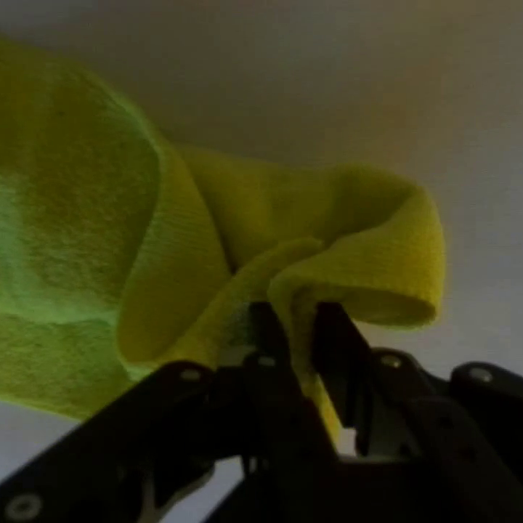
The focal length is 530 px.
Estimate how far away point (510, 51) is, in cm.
17.2
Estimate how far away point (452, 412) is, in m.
0.099
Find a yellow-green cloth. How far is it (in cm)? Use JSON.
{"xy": [4, 251], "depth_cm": 19.2}
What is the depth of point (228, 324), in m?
0.163
